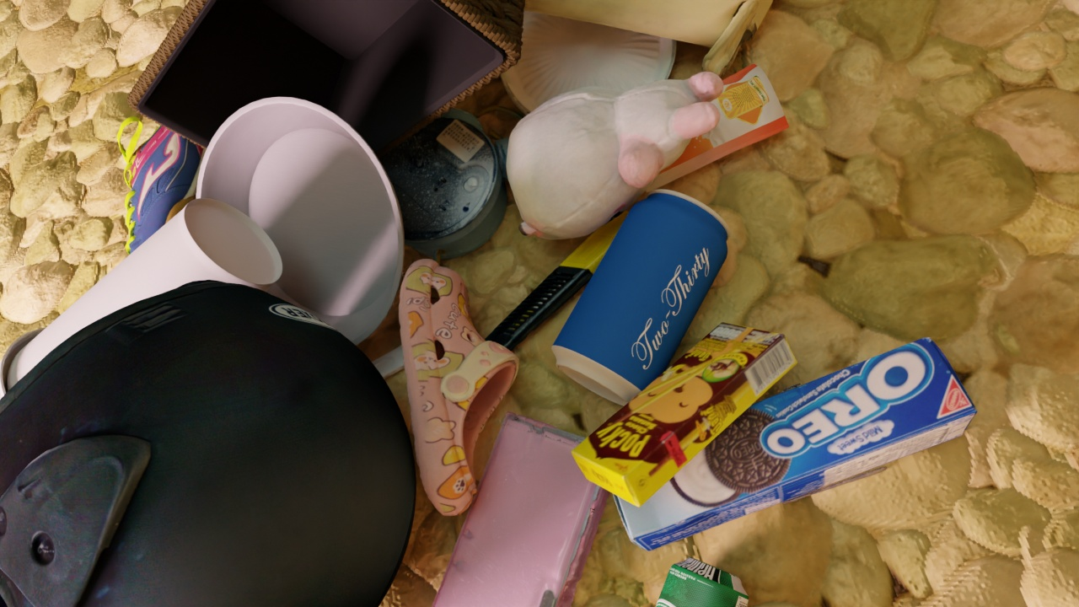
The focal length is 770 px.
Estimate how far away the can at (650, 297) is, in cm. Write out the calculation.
Edge pixels: (699, 202), (590, 391)
Real span ≈ 15.9 cm
Span in pixels = √((699 − 590)² + (391 − 202)²) = 218 px
Depth = focal length × real span ÷ span in pixels = 770 × 15.9 ÷ 218 = 56.2 cm
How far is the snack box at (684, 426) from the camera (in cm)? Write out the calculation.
Edge pixels: (597, 485), (770, 332)
Real span ≈ 15.0 cm
Span in pixels = √((770 − 597)² + (485 − 332)²) = 231 px
Depth = focal length × real span ÷ span in pixels = 770 × 15.0 ÷ 231 = 50.0 cm
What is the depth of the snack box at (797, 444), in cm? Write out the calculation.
Edge pixels: (620, 510), (960, 382)
Real span ≈ 23.9 cm
Span in pixels = √((960 − 620)² + (510 − 382)²) = 363 px
Depth = focal length × real span ÷ span in pixels = 770 × 23.9 ÷ 363 = 50.7 cm
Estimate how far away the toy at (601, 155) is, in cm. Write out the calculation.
Edge pixels: (506, 154), (718, 121)
Real span ≈ 16.2 cm
Span in pixels = √((718 − 506)² + (154 − 121)²) = 215 px
Depth = focal length × real span ÷ span in pixels = 770 × 16.2 ÷ 215 = 58.0 cm
